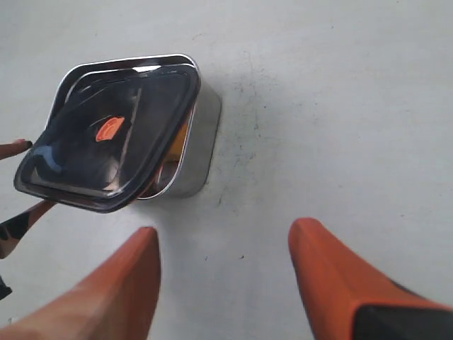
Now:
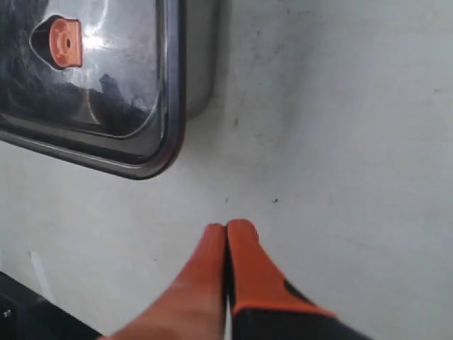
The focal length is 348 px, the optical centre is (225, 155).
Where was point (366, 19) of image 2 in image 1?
[303, 145]
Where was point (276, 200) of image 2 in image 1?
[242, 257]
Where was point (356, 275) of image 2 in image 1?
[295, 309]
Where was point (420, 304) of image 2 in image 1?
hidden
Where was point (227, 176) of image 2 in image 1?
[209, 239]
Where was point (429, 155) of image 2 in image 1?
[337, 224]
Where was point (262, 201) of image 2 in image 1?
[233, 257]
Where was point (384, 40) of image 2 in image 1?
[312, 157]
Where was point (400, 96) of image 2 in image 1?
[321, 188]
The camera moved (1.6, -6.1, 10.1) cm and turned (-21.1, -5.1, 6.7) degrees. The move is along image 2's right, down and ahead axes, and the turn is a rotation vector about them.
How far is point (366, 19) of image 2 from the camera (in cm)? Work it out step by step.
Same point in image 1: (303, 145)
Lens distortion: small
Corrected for the turn = (303, 145) rotated by (21.1, 5.1, -6.7) degrees = (335, -5)
Parallax in x = 335 - 366 = -31 px
Pixels from centre = 335 - 225 = 110 px
Depth = (focal length * move right - pixels from centre * move ahead) / parallax = (348 * 1.6 - 110 * 10.1) / (-31) = (556.8 - 1111) / (-31) = -554.2 / (-31) = 17.9 cm
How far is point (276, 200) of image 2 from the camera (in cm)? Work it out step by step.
Same point in image 1: (242, 257)
Lens distortion: small
Corrected for the turn = (242, 257) rotated by (21.1, 5.1, -6.7) degrees = (276, 122)
Parallax in y = 122 - 200 = -78 px
Pixels from centre = 122 - 155 = -33 px
Depth = (focal length * move down - pixels from centre * move ahead) / parallax = (348 * (-6.1) - (-33) * 10.1) / (-78) = (-2122.8 - (-333.3)) / (-78) = -1789.5 / (-78) = 22.9 cm
